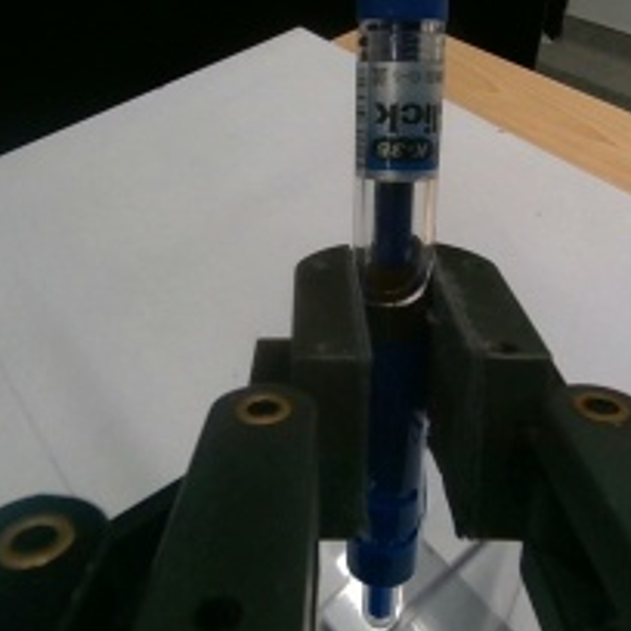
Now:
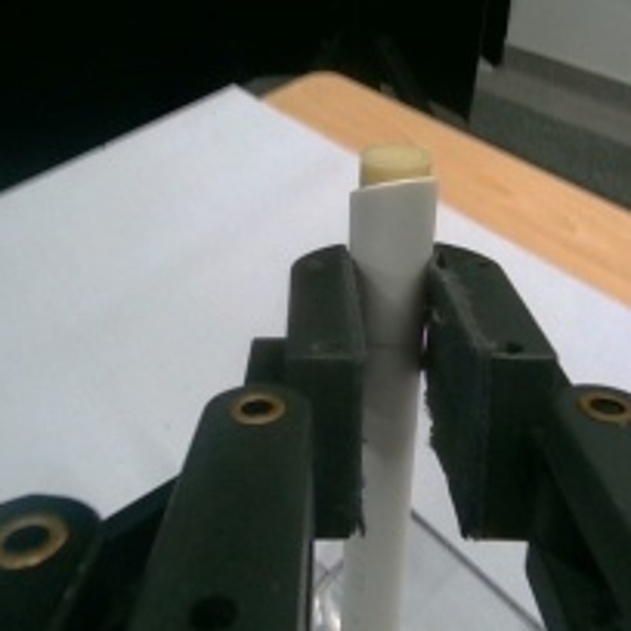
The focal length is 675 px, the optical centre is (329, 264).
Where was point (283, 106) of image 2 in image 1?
[350, 47]
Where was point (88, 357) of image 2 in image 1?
[147, 300]
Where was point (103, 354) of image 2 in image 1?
[164, 297]
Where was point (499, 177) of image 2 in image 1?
[596, 123]
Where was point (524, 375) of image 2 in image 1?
on the gripper
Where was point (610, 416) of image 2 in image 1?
on the gripper
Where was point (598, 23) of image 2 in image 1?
out of view
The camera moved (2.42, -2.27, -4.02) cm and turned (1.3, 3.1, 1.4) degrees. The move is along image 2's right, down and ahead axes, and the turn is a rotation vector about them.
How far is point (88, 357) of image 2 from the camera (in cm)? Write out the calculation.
In image 1: (147, 300)
Lens distortion: small
Without the rotation = (147, 300) rotated by (-1.3, -3.1, -1.4) degrees = (108, 321)
Disparity in y = 321 − 357 = -36 px
Pixels from centre = 321 − 264 = 57 px
Depth = (focal length × move down − pixels from centre × move ahead) / disparity = (675 × (-2.27) − 57 × (-4.02)) / (-36) = (-1532.25 − (-229.14)) / (-36) = -1303.11 / (-36) = 36.2 cm
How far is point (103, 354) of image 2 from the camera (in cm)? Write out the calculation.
In image 1: (164, 297)
Lens distortion: small
Without the rotation = (164, 297) rotated by (-1.3, -3.1, -1.4) degrees = (126, 318)
Disparity in y = 318 − 354 = -36 px
Pixels from centre = 318 − 264 = 54 px
Depth = (focal length × move down − pixels from centre × move ahead) / disparity = (675 × (-2.27) − 54 × (-4.02)) / (-36) = (-1532.25 − (-217.08)) / (-36) = -1315.17 / (-36) = 36.5 cm
